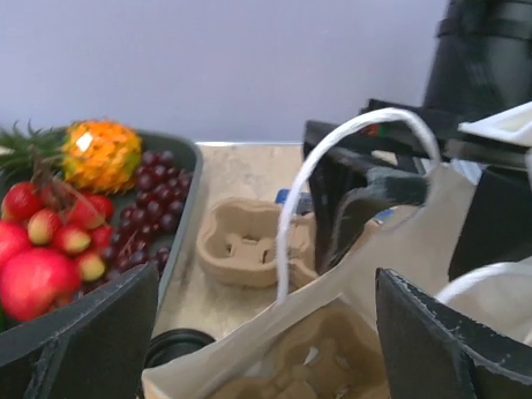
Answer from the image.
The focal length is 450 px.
(1) The black lid located at (175, 343) is on the left or the right of the end effector? Reply in plain English.
Solution: My answer: left.
